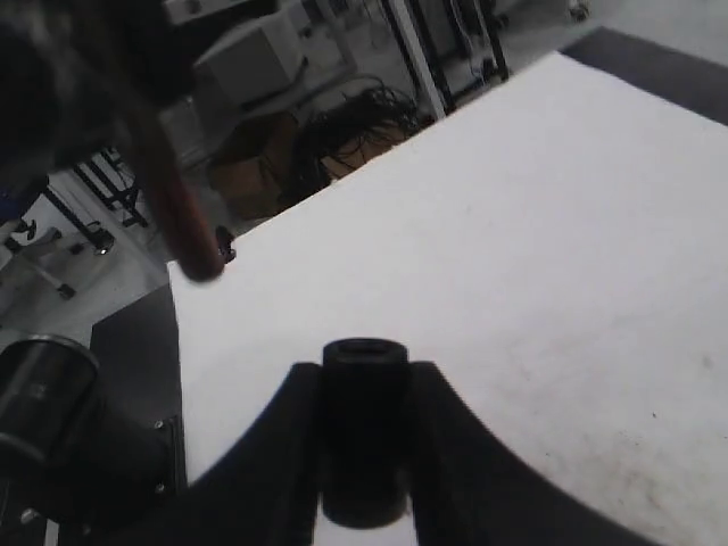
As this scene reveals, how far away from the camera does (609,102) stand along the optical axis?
2.074ft

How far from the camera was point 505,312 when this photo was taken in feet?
1.581

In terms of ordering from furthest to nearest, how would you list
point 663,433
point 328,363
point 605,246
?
point 605,246 → point 663,433 → point 328,363

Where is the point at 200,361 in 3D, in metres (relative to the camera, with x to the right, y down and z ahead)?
(-0.178, 0.124, 0.607)

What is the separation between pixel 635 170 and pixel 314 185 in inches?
61.51

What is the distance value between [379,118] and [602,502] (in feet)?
6.057

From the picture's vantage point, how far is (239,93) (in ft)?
10.080

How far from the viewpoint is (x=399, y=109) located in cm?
212.6

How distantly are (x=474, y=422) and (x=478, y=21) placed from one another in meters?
2.595

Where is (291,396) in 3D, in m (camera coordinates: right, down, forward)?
(-0.013, 0.026, 0.098)

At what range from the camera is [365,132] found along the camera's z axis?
2060 millimetres

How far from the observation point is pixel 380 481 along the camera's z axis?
105mm

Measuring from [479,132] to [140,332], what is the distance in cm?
49.0

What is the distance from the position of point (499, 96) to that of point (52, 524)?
2.257ft

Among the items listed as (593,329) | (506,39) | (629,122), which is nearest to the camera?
(593,329)

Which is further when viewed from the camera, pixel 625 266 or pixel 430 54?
pixel 430 54

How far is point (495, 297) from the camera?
499mm

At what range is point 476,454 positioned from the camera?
8.1 cm

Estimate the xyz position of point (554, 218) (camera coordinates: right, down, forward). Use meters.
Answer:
(0.183, -0.027, 0.537)

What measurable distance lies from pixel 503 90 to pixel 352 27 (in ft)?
9.072

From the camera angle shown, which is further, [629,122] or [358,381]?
[629,122]

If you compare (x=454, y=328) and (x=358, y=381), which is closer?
(x=358, y=381)

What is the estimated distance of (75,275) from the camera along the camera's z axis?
8.598 feet
